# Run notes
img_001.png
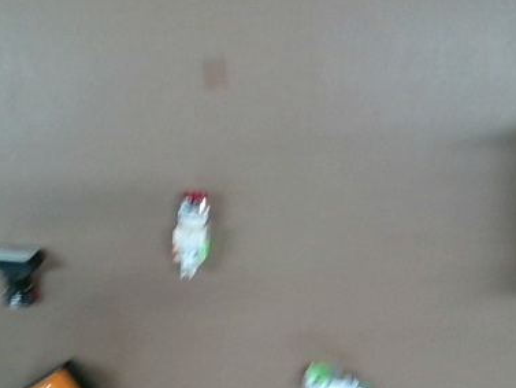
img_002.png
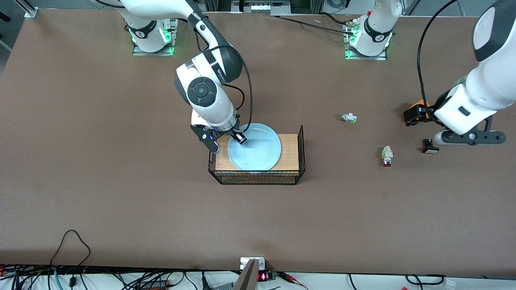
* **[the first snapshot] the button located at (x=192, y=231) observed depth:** 0.52 meters.
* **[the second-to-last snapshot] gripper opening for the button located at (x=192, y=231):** 0.04 meters.
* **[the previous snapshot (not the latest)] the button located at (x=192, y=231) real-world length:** 0.09 meters.
